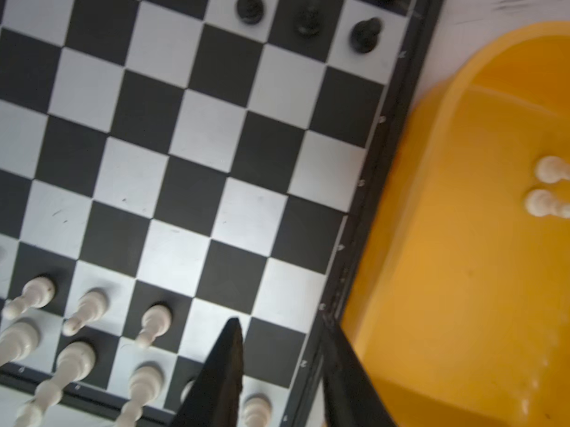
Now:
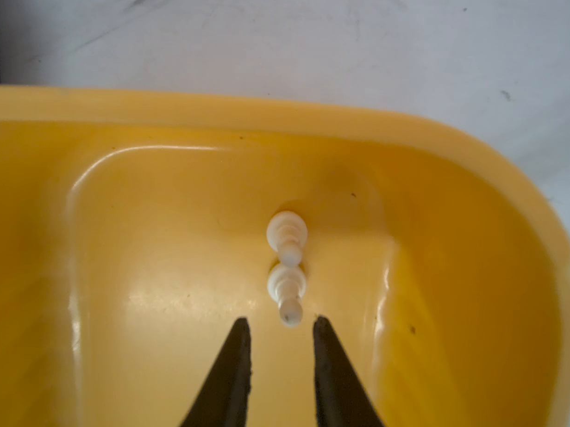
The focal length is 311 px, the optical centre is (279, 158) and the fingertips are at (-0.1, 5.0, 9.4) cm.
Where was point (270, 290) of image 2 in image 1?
[528, 204]
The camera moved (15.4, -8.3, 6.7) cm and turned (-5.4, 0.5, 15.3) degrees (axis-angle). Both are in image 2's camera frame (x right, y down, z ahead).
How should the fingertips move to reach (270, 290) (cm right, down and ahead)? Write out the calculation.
Match in image 1: (528, 204)
Lens distortion: small
Without the rotation = (528, 204) rotated by (5.4, -0.5, -15.3) degrees = (523, 108)
Shift in x = 523 - 270 = 253 px
Pixels from centre = 523 - 279 = 244 px
Depth = (focal length × move right - pixels from centre × move ahead) / shift = (311 × 15.4 - 244 × 6.7) / 253 = (4789.4 - 1634.8) / 253 = 3154.6 / 253 = 12.5 cm
Right of the camera ≈ -0.4 cm
Down from the camera ≈ 5.0 cm
Offset = (right, down, depth) - fingertips = (-0.4, 5.0, 12.5) - (-0.1, 5.0, 9.4) = (-0.3, 0.0, 3.1) cm
Would the fingertips close on that exact spot? no
